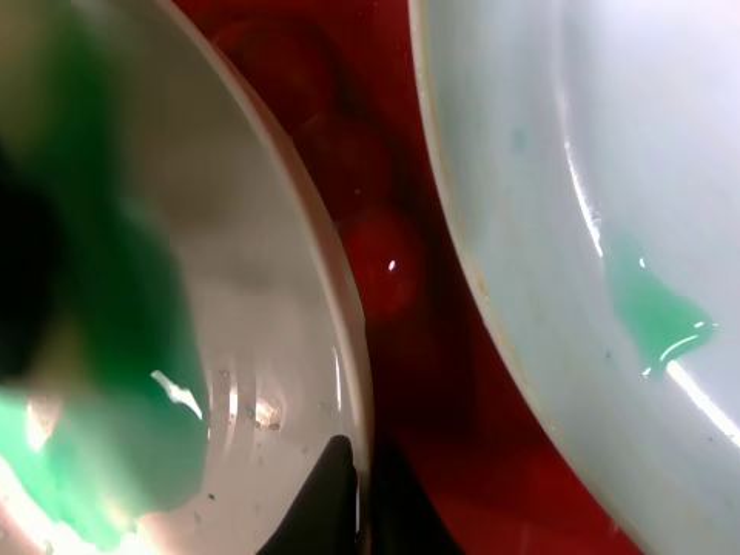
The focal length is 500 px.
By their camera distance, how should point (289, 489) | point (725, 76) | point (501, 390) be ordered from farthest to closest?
1. point (289, 489)
2. point (501, 390)
3. point (725, 76)

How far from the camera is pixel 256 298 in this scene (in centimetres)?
10.2

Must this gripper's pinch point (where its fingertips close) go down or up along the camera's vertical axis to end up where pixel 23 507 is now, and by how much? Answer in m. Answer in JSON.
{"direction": "down", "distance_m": 0.034}

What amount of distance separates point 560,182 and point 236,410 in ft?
0.265

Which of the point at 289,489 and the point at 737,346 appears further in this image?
the point at 289,489

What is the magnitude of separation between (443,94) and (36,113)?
0.316 feet

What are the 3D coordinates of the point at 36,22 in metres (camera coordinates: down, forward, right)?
(-0.056, 0.106, -0.073)

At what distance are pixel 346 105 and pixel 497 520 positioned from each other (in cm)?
7.9

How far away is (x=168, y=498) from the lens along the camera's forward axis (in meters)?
0.123

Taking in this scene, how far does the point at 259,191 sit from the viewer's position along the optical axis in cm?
9.6

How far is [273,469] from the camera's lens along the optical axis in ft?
0.353

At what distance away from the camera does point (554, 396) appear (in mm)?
82

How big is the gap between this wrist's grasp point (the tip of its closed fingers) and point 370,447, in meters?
0.007

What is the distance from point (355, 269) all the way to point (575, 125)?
0.043 m

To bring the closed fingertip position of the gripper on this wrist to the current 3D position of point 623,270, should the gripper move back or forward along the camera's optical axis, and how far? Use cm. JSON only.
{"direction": "back", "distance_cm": 2.1}

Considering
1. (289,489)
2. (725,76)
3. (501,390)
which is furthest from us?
(289,489)

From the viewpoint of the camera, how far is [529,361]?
8.3 centimetres

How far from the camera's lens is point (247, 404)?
10.9cm

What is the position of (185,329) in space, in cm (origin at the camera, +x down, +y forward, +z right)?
(1.2, 11.3, -4.2)

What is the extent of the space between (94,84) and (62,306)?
0.177 ft

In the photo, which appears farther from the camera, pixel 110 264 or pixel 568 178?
pixel 110 264

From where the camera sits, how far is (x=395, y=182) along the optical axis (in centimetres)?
8.6

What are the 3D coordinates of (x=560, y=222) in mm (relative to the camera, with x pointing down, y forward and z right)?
(-8, 77, 29)

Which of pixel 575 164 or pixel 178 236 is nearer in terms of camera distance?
pixel 575 164

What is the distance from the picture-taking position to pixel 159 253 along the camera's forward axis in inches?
4.35

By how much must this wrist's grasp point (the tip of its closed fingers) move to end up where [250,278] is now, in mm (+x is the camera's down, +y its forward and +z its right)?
(-34, 7, -23)
